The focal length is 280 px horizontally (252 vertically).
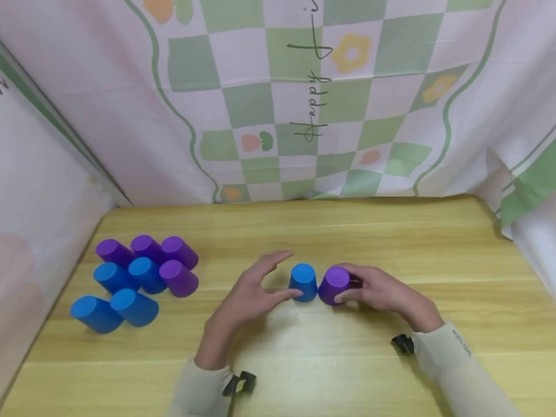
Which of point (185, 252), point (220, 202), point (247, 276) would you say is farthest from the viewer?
point (220, 202)

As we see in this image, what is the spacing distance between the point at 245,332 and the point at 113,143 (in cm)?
50.7

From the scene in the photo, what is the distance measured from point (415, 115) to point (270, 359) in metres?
0.583

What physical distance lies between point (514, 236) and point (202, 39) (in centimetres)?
75.8

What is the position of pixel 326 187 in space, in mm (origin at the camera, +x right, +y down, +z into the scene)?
(125, -60, 710)

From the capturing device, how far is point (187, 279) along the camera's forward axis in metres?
0.567

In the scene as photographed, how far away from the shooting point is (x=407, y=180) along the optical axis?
631 millimetres

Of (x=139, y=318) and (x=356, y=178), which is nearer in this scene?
(x=139, y=318)

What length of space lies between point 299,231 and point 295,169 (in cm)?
16.6

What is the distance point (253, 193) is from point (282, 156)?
0.161m

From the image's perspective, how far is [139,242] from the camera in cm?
58.8

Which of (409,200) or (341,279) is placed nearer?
(341,279)

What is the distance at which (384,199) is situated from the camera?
0.727 meters

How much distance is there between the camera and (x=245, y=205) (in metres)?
0.758

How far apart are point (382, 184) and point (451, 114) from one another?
209 millimetres

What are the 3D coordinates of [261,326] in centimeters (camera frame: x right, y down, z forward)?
(-3.1, 25.2, 53.1)

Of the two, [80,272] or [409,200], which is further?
[409,200]

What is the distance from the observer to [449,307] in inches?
21.03

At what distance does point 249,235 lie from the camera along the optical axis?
67.7cm

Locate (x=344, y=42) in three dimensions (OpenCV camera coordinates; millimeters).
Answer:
(97, -268, 400)

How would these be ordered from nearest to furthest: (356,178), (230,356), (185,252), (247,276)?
(247,276)
(230,356)
(185,252)
(356,178)

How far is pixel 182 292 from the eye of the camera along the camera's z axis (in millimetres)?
567

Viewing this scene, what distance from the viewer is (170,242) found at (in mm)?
584
